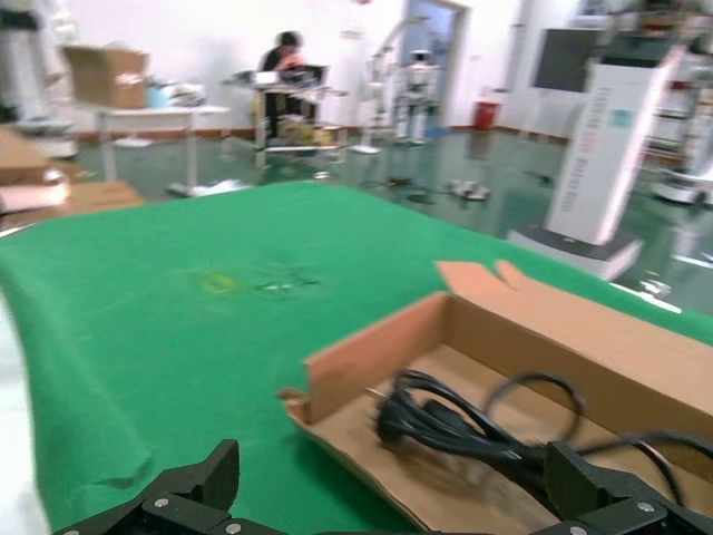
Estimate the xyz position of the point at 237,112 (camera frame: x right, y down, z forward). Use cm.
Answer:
(-135.3, -176.7, 486.2)

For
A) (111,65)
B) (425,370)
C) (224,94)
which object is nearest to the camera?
(425,370)

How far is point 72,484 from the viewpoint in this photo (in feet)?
0.800

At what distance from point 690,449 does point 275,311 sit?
1.193ft

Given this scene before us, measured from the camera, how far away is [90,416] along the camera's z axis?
27.5cm

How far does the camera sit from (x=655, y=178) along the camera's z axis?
192.04 inches

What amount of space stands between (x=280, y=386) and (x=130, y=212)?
1.509 feet

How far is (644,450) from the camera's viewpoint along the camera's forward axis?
26.7cm

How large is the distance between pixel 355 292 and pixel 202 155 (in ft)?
14.733

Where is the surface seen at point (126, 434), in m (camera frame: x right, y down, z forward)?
(-0.145, 0.102, 0.269)

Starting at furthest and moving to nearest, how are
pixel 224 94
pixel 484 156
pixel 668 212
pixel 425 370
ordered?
pixel 484 156
pixel 224 94
pixel 668 212
pixel 425 370

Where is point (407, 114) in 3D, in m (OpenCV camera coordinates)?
(0.635, -2.052, 5.738)

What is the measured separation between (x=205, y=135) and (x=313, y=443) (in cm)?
512.6

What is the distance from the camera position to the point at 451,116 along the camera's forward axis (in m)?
6.604

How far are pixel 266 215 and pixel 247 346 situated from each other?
35.5 centimetres

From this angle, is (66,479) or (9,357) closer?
(66,479)

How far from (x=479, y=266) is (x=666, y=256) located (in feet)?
10.566

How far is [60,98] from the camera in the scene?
354.1 cm

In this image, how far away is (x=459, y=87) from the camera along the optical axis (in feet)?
21.237

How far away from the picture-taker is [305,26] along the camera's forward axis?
490.7 centimetres

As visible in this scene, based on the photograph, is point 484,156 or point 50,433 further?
point 484,156

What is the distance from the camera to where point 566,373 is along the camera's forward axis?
0.354 metres
